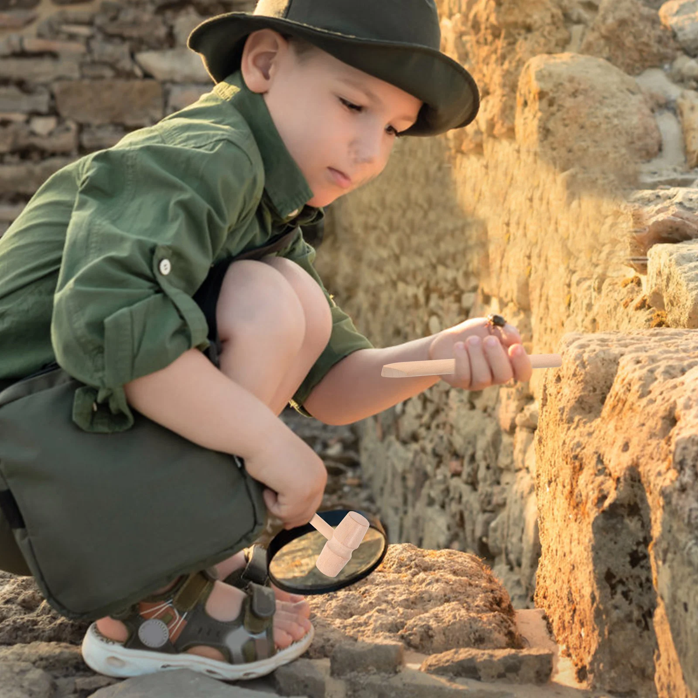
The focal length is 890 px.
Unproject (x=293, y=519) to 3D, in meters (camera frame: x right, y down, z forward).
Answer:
(-0.07, 0.22, 1.12)

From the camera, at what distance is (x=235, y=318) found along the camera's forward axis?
43.3 inches

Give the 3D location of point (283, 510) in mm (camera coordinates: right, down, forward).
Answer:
(-80, 198, 1084)

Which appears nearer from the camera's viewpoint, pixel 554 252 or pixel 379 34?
pixel 379 34

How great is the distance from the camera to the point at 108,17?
390 cm

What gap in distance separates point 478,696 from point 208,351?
1.74ft

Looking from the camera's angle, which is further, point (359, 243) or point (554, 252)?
point (359, 243)

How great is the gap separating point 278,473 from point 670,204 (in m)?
1.05

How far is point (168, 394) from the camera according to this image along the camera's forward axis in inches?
39.7

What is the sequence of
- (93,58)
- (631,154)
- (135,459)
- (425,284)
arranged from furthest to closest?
(93,58) > (425,284) > (631,154) > (135,459)

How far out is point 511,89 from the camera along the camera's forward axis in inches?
91.6

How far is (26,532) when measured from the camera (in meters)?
1.05

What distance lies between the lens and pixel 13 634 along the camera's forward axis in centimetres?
125

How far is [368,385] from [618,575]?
0.49 metres

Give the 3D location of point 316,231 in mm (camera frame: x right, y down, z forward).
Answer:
(-148, -530, 3992)

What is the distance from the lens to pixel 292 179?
117cm

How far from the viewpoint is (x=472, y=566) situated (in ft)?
4.88

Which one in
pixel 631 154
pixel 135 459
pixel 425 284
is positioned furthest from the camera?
pixel 425 284

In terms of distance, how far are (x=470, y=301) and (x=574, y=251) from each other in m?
0.79

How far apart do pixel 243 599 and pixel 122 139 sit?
61 cm

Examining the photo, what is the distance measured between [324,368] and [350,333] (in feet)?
0.24

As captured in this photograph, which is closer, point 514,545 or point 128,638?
point 128,638

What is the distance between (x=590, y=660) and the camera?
109cm
